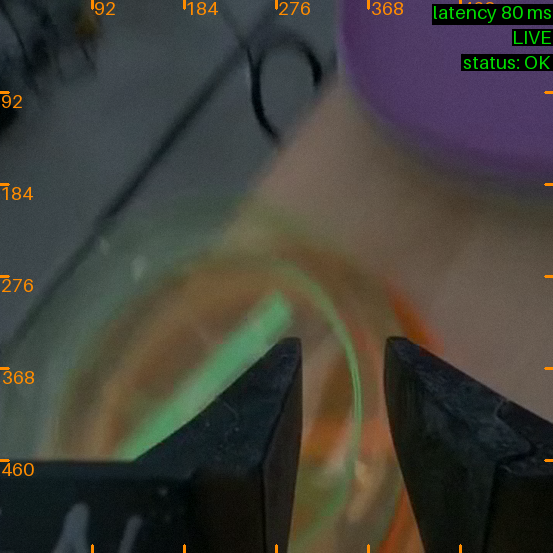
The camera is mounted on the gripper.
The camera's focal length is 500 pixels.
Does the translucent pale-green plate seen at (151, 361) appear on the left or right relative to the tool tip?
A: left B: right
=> A
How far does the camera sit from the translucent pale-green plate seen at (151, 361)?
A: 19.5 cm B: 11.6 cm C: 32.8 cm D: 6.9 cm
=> A
